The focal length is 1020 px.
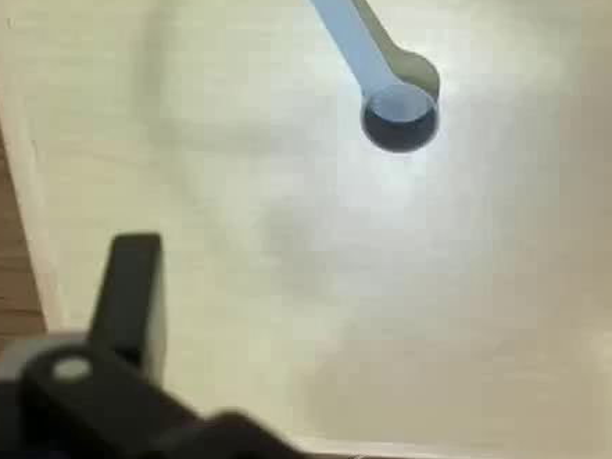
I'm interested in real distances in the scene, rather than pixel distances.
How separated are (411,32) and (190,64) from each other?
120 millimetres

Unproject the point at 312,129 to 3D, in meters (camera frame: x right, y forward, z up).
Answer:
(0.003, 0.568, 0.056)

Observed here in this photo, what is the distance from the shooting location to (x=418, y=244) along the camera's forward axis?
611 millimetres

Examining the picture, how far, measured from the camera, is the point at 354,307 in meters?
0.65

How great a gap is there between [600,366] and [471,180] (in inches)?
6.54

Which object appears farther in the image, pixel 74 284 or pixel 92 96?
pixel 74 284

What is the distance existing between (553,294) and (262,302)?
178 mm

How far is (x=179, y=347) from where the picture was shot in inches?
26.66

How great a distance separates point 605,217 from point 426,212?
100mm

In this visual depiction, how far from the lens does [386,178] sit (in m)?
0.58

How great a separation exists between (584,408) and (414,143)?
235mm

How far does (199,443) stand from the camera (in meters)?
0.10

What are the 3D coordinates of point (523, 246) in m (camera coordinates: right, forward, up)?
(0.127, 0.605, -0.009)

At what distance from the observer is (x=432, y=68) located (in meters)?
0.54

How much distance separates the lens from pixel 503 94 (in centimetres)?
54.6

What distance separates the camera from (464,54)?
534 millimetres

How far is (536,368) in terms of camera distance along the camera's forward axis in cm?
66.4

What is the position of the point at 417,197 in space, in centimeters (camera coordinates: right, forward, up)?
(6.3, 59.1, 1.9)

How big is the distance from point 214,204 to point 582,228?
0.21 meters
